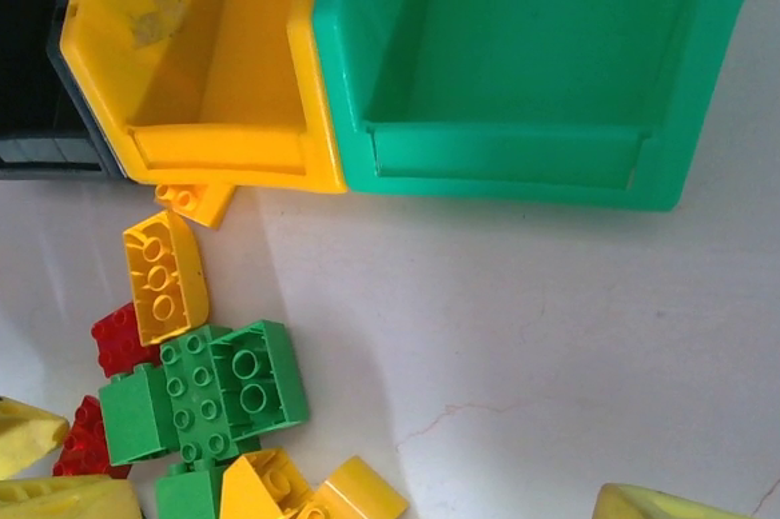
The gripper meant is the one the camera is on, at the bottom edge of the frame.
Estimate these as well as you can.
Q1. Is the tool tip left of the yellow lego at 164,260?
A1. No.

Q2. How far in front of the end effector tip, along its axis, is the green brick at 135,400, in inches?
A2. Approximately 5.3 inches.

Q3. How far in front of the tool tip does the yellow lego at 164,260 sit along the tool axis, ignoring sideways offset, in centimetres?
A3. 18.2 centimetres from the fingertips.

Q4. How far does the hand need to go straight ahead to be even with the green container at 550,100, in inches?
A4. Something like 6.5 inches.

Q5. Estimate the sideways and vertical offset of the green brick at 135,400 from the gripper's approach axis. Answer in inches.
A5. The alignment correction needed for the green brick at 135,400 in the gripper's own frame is 4.3 inches to the left and 2.9 inches down.

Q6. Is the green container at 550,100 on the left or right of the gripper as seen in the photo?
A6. Right for the green container at 550,100.

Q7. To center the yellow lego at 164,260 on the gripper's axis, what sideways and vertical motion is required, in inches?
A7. The alignment correction needed for the yellow lego at 164,260 in the gripper's own frame is 4.0 inches to the left and 0.8 inches down.

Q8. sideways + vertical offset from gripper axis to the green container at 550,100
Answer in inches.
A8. It's 3.0 inches to the right and 2.2 inches up in the gripper's frame.

